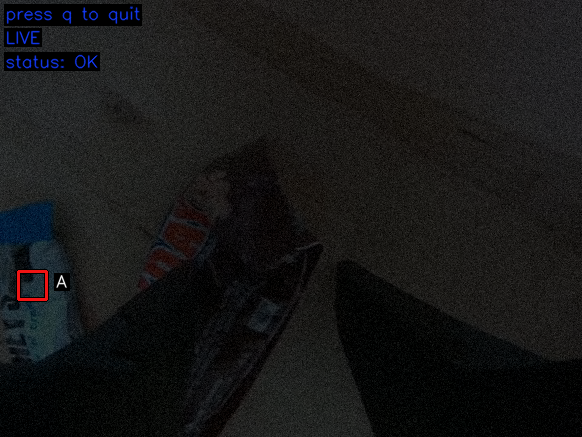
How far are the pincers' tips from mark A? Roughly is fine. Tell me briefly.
Measured from the fingertips, mark A is 8 centimetres away.
